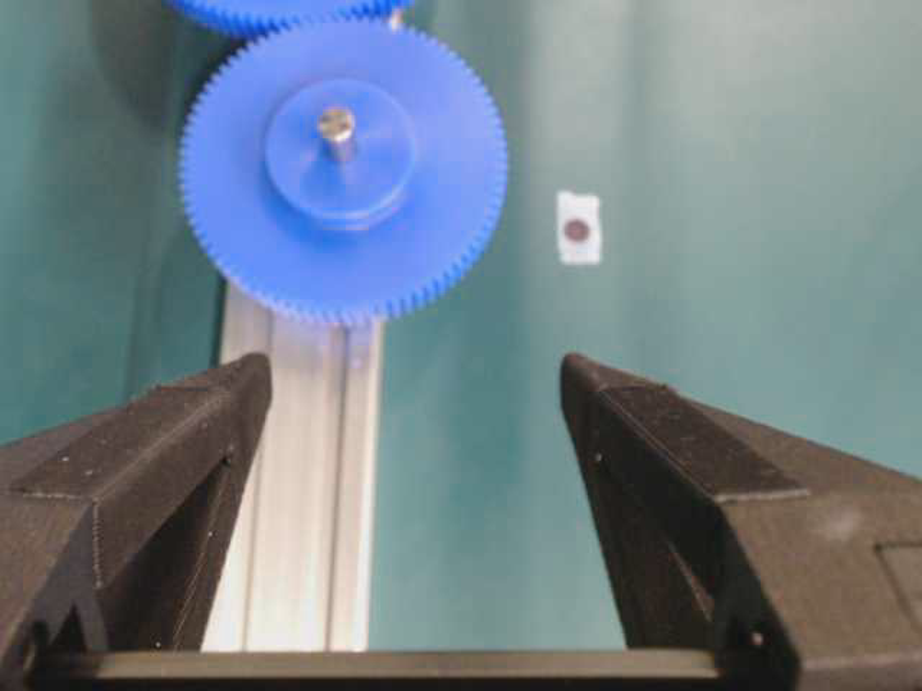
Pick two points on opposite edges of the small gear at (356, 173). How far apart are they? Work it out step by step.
Physical span: about 11.9 cm
Edges: (180, 173), (506, 173)
Span in pixels = 506 - 180 = 326 px
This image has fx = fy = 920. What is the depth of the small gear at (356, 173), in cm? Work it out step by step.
Depth = focal length * physical span / span in pixels = 920 * 11.9 / 326 = 33.6 cm
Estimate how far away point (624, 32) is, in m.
0.410
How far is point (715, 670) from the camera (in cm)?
8.8
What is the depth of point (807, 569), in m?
0.090
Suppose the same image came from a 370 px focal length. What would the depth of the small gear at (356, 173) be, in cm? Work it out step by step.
Depth = focal length * physical span / span in pixels = 370 * 11.9 / 326 = 13.5 cm
